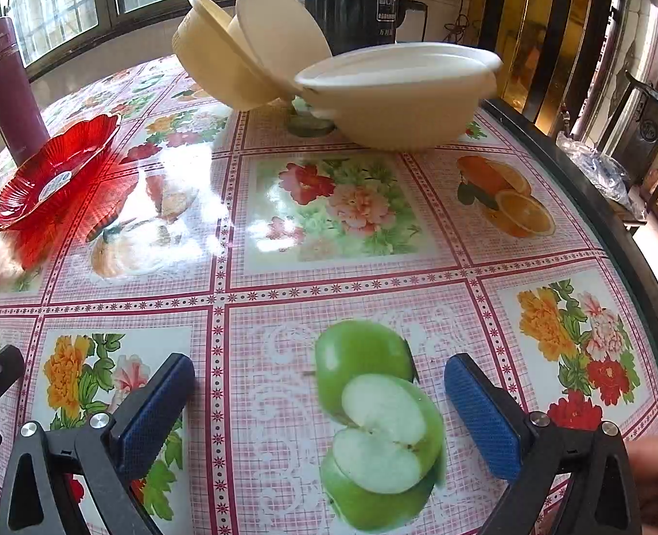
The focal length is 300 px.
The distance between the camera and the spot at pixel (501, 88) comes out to 966 mm.
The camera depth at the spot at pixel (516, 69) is 878 mm.
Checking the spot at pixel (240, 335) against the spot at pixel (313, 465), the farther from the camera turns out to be the spot at pixel (240, 335).
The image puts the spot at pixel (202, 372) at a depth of 112 mm.
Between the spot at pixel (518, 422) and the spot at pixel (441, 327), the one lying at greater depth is the spot at pixel (441, 327).
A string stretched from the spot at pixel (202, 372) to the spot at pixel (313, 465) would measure 59 mm.
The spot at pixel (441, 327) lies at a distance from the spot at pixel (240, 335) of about 91 mm.
